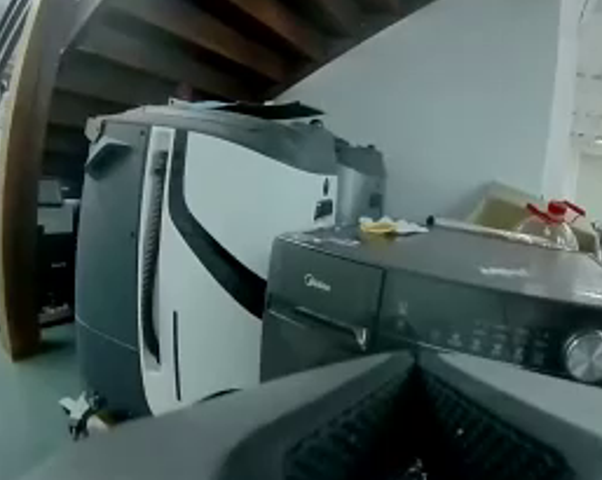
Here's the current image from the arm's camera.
Please report the distance between the lens and the machine located at (455, 312).
1. 0.422m
2. 0.808m
Answer:
1
Depth reading at point (462, 211)?
1. 1.631m
2. 0.991m
Answer:
1
Tell me the distance between the camera and point (122, 251).
1. 3.034m
2. 5.553m
3. 1.658m
4. 0.906m
Answer:
4
Determine whether point (392, 284) is located at a distance greater than 0.9m from the camera.
1. Yes
2. No
Answer:
2
Can you measure point (371, 3) to the machine located at (455, 312)?
1. 5.153m
2. 1.800m
3. 8.719m
4. 3.046m
Answer:
2
Work out how far point (392, 289) is from the camera's viewpoint.
1. 0.469m
2. 0.831m
3. 0.265m
Answer:
1
Could you estimate how far point (169, 73) is from the camera?
1. 0.827m
2. 3.383m
3. 1.672m
4. 0.409m
Answer:
3
